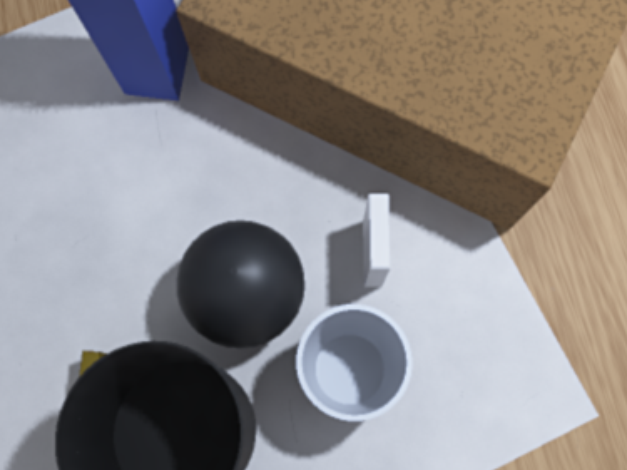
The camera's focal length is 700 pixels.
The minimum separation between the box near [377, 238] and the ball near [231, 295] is 33 mm.
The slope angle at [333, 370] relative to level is 0 deg.
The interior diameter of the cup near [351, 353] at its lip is 50 mm.
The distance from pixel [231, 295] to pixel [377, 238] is 78 mm.
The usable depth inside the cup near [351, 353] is 53 mm.
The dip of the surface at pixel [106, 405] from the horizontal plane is 88 deg.
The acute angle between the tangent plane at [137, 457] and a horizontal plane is 0 deg.
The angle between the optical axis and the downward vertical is 15 deg.
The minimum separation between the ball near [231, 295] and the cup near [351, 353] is 11 mm.
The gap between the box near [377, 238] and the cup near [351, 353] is 20 mm.
